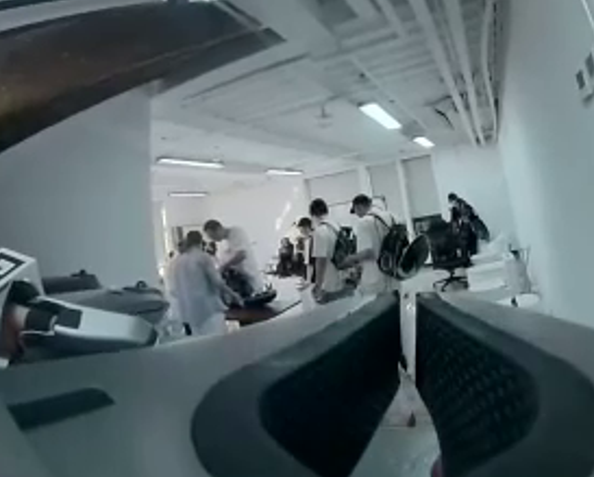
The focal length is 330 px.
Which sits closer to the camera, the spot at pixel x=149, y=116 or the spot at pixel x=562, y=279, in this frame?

the spot at pixel x=562, y=279

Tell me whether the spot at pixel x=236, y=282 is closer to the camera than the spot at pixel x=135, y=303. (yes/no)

no

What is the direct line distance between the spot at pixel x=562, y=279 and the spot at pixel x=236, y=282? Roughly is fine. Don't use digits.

three hundred six centimetres

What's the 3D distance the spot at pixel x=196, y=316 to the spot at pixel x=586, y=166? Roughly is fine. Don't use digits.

three hundred twenty-six centimetres

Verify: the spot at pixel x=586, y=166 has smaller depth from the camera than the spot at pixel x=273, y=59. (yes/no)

yes

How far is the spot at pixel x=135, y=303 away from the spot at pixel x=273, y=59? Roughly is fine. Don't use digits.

one hundred seventy-five centimetres

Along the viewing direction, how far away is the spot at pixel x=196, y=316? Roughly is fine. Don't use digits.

three hundred thirty centimetres

